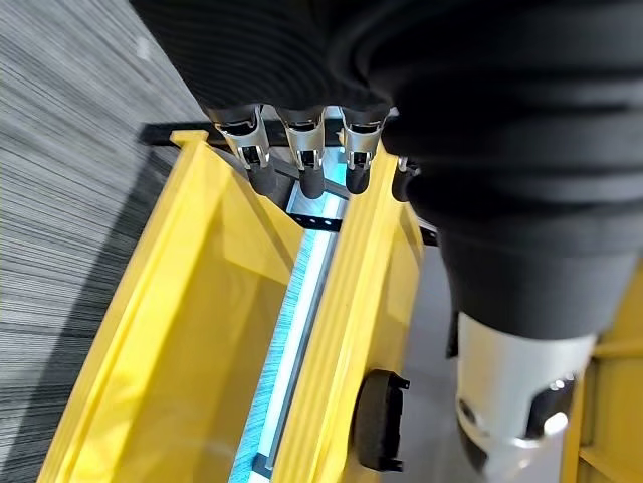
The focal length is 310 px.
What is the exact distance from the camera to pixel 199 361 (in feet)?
1.916

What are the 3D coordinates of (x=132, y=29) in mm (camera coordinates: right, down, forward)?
(-369, -432, 590)

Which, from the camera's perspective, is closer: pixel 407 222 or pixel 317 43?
pixel 317 43

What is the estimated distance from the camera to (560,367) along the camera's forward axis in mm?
63

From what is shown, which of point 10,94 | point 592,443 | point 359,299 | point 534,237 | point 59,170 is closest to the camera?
point 534,237

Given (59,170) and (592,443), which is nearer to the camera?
(59,170)

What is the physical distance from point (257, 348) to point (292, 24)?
741 millimetres

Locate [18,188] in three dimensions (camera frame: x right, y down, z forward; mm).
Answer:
(-463, -106, 468)

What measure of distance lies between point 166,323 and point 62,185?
283mm

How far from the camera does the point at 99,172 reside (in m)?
0.567

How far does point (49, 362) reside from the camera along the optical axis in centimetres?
52.2

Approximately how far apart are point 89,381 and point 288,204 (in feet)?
2.303

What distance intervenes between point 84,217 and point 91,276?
0.105 metres

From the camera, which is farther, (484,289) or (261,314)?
(261,314)

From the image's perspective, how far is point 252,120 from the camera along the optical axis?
12.1cm

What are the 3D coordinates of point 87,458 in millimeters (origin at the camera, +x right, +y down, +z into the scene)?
(-328, 271, 427)

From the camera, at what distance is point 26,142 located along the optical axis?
18.49 inches

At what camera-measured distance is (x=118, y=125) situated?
586 millimetres

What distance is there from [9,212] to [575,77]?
656mm

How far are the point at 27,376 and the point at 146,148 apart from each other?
448 mm

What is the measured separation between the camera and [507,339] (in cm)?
6.4

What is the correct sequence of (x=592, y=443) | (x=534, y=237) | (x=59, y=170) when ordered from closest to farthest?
(x=534, y=237), (x=59, y=170), (x=592, y=443)

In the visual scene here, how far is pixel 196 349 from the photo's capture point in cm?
57.7
